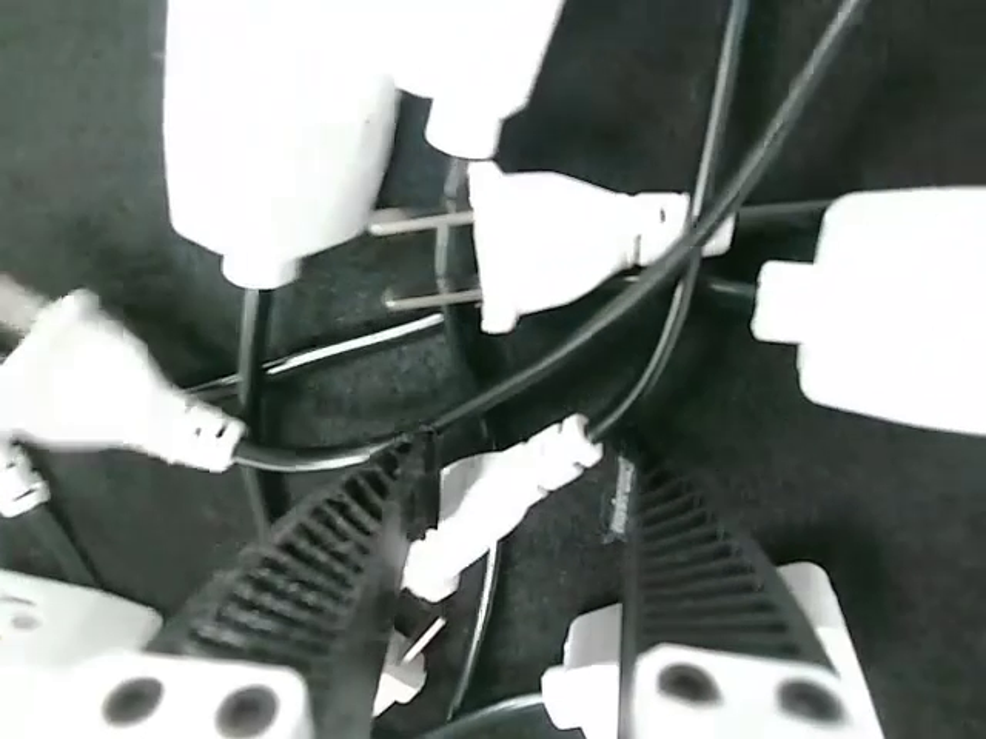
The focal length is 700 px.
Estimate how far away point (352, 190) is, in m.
0.105
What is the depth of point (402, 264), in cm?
12.2
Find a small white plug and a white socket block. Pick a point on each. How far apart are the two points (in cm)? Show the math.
Small white plug: at (495, 496), depth ≈ 12.3 cm
White socket block: at (278, 139), depth ≈ 9.4 cm
Offset across the image ≈ 6.1 cm
Depth offset = 12.3 - 9.4 = 2.9 cm
Total distance = sqrt(offset across the image^2 + depth offset^2) = sqrt(6.1^2 + 2.9^2) = 6.8 cm
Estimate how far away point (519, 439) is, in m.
0.131
